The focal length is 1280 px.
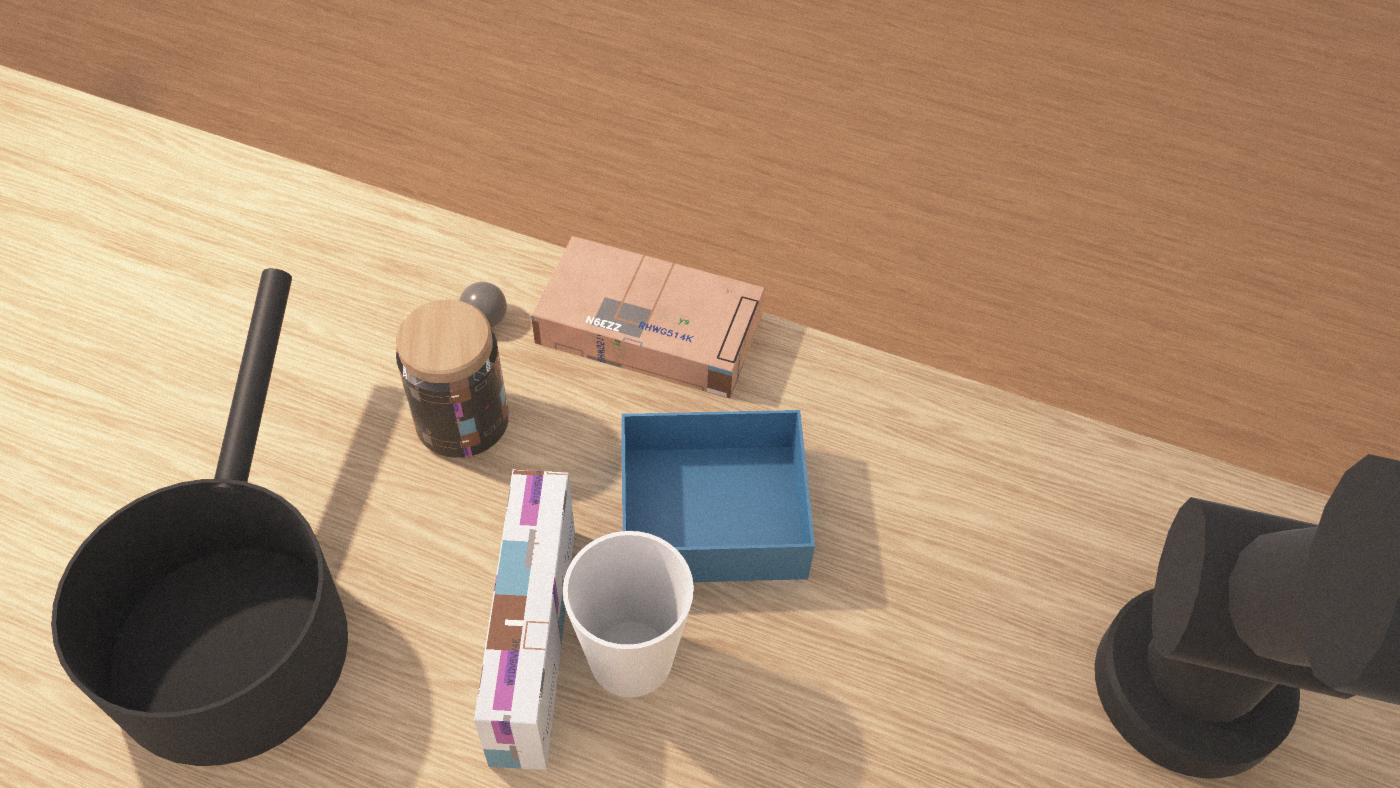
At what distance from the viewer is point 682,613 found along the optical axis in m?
0.813

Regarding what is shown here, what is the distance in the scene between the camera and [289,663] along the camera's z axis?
81.0 centimetres

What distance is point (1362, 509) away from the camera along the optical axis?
1.778 feet

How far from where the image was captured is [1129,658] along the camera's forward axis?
0.885 metres

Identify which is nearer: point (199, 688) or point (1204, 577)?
point (1204, 577)

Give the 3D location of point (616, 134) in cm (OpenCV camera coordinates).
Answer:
(-14.2, -44.1, 218.3)

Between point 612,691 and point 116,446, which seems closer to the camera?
point 612,691

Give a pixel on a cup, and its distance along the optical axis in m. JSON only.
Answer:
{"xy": [628, 609], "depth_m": 0.911}

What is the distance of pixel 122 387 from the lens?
103.4 centimetres

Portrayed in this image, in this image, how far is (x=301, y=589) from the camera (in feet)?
3.057

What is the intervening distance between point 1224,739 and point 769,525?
0.345 m

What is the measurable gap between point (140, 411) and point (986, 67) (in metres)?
1.713

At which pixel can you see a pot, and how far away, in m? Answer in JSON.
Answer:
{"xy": [207, 597], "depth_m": 0.926}

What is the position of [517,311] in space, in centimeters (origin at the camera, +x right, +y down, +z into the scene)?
(-15.5, -7.0, 109.0)

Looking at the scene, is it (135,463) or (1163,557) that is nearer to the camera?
(1163,557)

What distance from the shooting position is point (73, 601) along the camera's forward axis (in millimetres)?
843

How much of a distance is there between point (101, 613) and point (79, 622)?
30 mm

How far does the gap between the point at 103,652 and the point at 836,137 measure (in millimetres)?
1584

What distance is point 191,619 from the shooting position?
91.6cm
